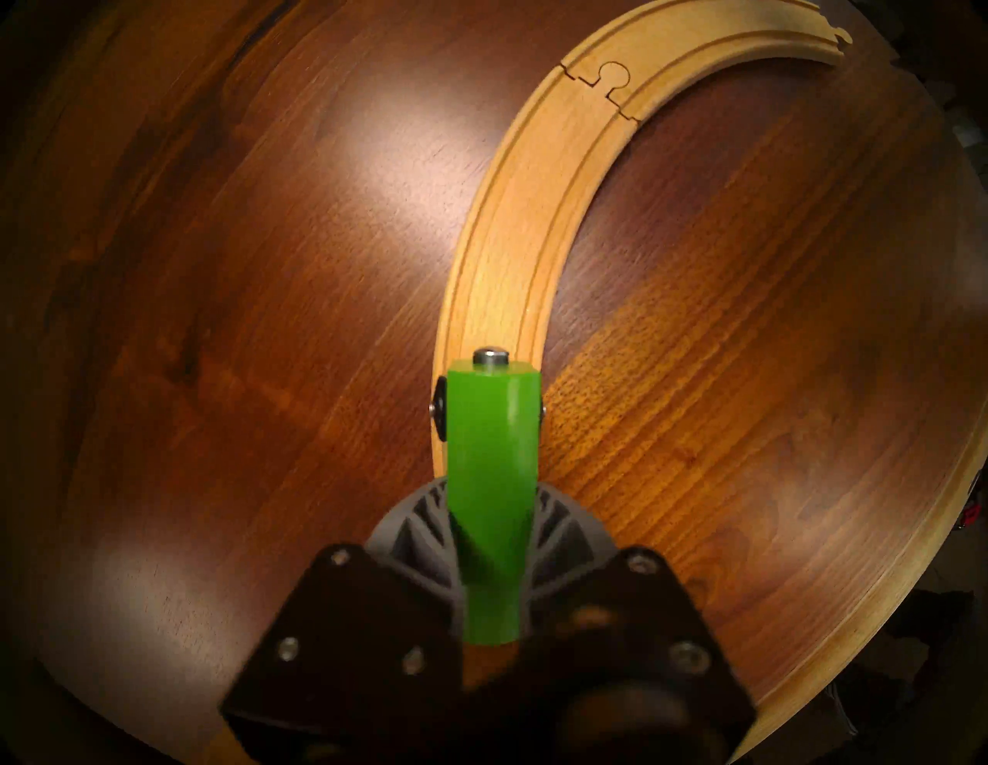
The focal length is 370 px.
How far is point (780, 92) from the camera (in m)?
0.136
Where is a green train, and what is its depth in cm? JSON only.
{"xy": [493, 454], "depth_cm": 10.3}
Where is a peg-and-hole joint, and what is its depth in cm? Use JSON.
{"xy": [604, 85], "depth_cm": 12.9}
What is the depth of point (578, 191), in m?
0.135
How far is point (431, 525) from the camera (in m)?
0.098
